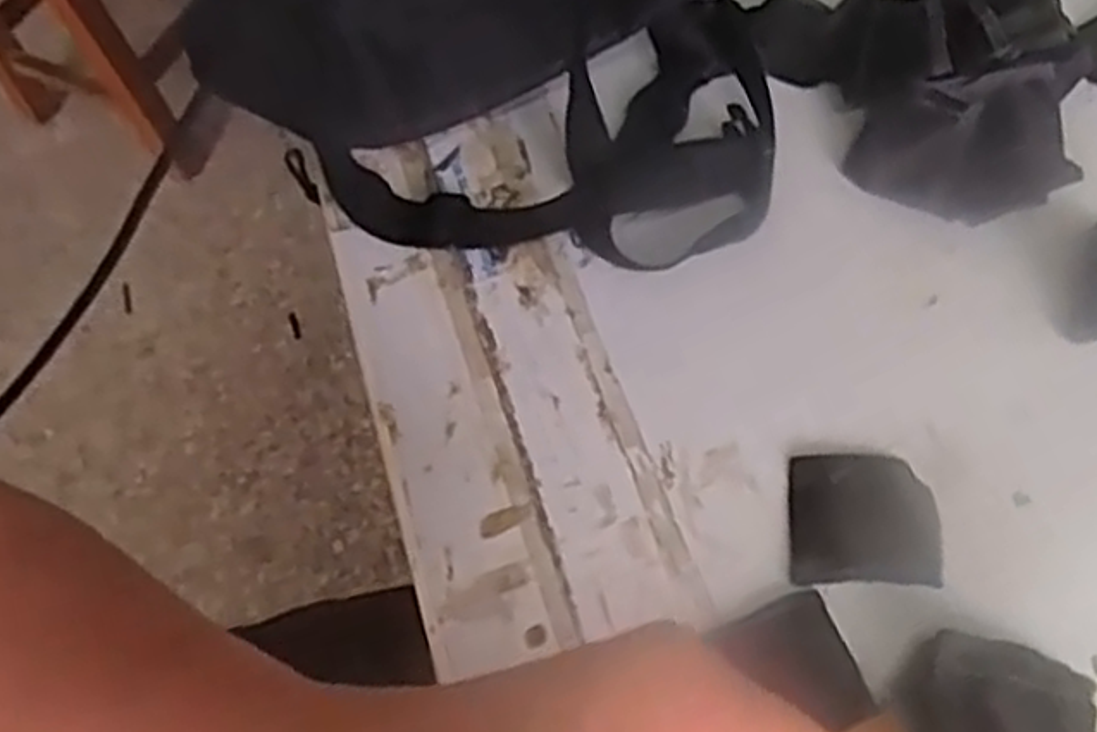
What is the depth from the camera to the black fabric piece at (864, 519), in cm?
41.8
